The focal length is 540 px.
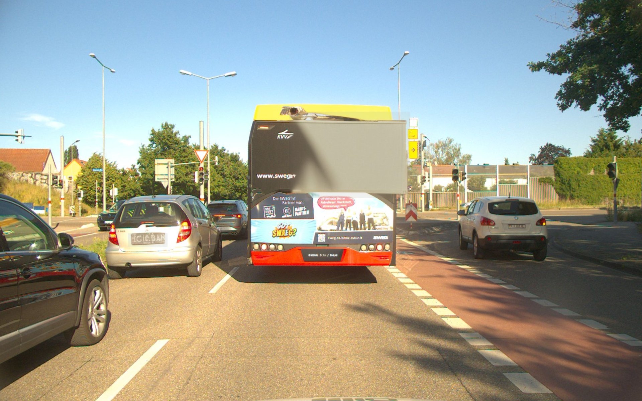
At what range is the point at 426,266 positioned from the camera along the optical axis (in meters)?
12.4

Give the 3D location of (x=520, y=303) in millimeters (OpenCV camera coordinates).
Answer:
(2871, 1495, 7986)

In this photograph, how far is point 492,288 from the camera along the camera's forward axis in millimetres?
9251

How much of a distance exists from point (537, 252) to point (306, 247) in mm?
7367

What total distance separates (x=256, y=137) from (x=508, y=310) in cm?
471

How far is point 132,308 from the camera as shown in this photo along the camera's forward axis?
766 centimetres

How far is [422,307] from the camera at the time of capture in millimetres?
7691

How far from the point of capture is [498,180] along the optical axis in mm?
78787

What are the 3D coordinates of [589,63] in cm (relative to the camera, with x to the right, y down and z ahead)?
(624, -302, 1281)

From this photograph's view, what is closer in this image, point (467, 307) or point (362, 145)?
point (467, 307)

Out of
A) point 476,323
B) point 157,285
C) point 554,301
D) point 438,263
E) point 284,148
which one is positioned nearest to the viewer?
point 476,323

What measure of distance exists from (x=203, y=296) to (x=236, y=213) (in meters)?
11.1

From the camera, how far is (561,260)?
13.6 metres

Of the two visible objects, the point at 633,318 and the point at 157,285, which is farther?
the point at 157,285

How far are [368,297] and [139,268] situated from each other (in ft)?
15.5

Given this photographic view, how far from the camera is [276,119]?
9.06m

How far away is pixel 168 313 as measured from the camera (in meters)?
7.32

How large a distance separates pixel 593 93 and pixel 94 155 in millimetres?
65919

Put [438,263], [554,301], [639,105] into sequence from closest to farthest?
[554,301]
[438,263]
[639,105]

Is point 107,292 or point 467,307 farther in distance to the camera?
point 467,307

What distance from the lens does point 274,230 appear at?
9.03m

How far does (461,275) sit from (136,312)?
643 centimetres

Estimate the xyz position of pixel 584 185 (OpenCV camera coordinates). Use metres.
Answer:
(31.18, -1.32, 65.02)
